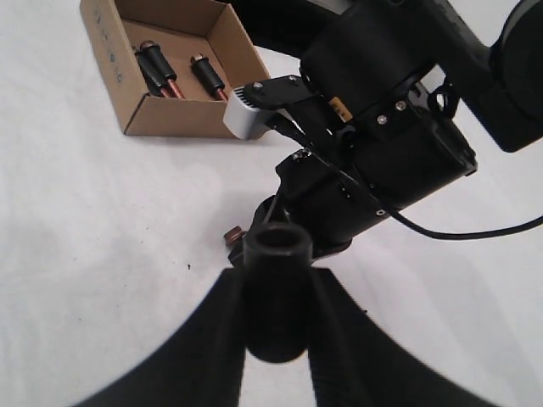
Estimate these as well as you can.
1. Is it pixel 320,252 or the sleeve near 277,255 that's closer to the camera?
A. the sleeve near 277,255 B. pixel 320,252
A
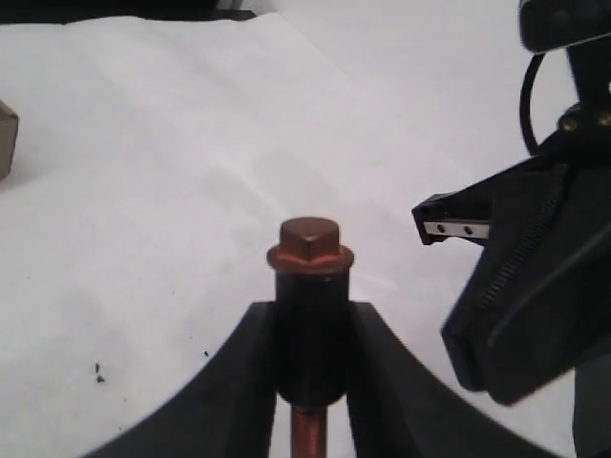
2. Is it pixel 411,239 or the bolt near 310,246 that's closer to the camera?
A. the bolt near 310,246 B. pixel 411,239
A
